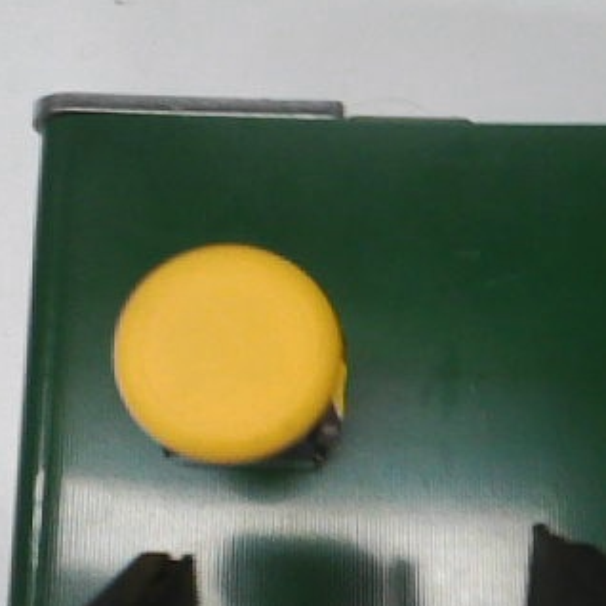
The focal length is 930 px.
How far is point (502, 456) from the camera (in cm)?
23.1
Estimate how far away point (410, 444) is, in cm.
23.1
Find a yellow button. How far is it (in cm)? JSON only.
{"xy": [229, 353], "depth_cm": 14.7}
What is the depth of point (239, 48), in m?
0.320
